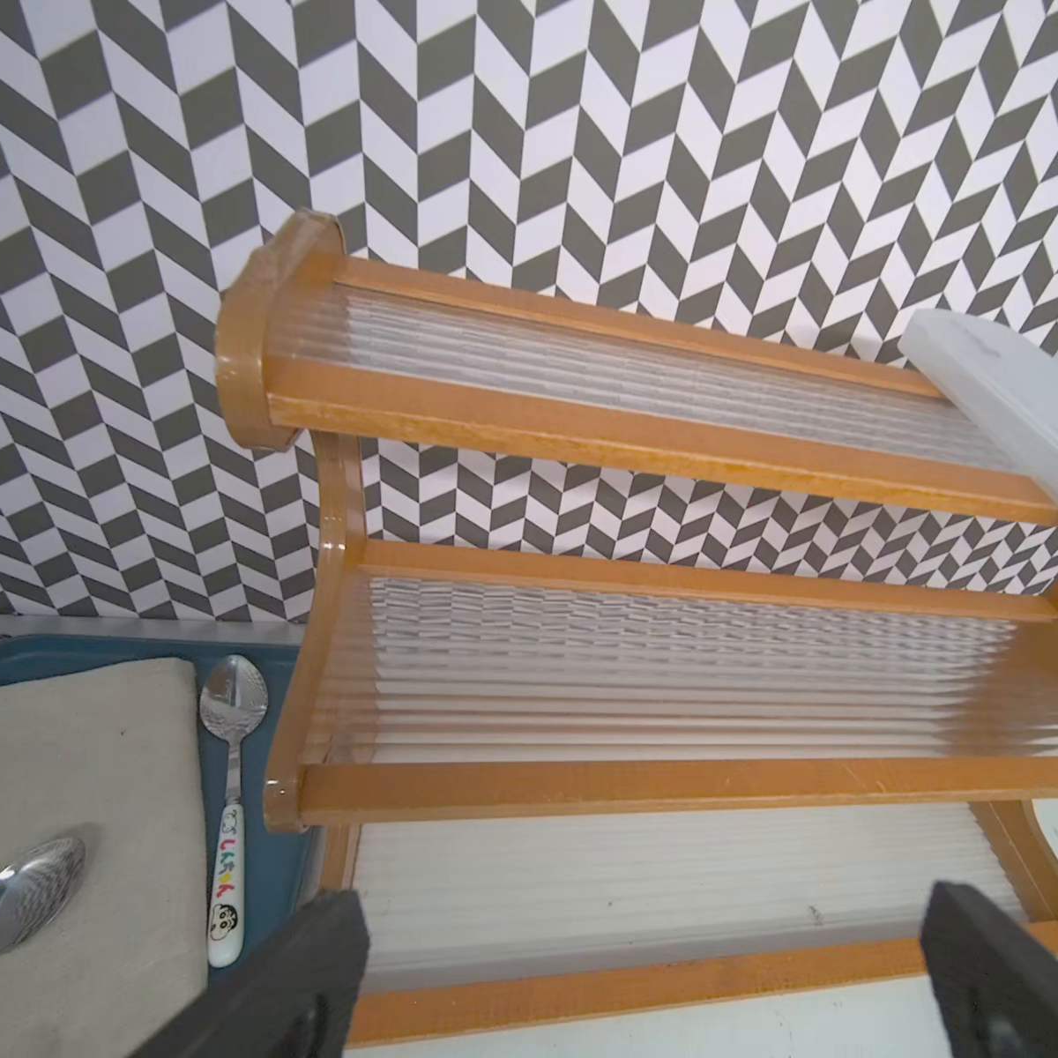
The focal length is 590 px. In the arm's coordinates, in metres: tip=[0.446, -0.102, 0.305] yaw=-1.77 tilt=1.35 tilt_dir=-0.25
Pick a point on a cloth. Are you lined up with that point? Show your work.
Cloth: at (29, 825)
Where the gripper would land if lowered vertically: below the image
Gap right in the image ≈ -0.263 m
Gap up in the image ≈ 0.119 m
Image right, in the arm's axes = (cos(yaw), sin(yaw)) = (cos(-1.77), sin(-1.77)) = (-0.198, -0.980)
Image up, in the arm's axes = (-sin(yaw), cos(yaw)) = (0.980, -0.198)
Move = gap right × image right + gap up × image up = -0.263 × (-0.198, -0.980) + 0.119 × (0.980, -0.198) = (0.169, 0.234) m
Target = tip + move = (0.446, -0.102) + (0.169, 0.234) = (0.615, 0.132) m
Length of the move = √(0.169² + 0.234²) = 0.289 m
Lined up (within 0.02 m)? 0.289 ≥ 0.02, so no
